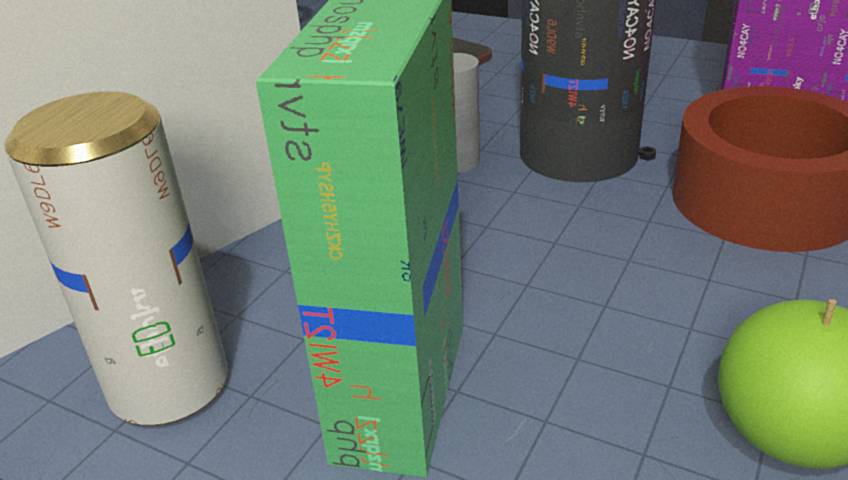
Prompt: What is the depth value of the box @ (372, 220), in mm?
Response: 240 millimetres

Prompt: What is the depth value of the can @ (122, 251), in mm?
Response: 283 millimetres

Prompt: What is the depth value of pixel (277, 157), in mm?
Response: 234 millimetres

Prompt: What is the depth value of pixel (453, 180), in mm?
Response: 319 millimetres

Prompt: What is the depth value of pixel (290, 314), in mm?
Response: 393 millimetres

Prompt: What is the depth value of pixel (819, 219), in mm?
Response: 400 millimetres

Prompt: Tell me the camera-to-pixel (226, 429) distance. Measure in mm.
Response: 333 millimetres

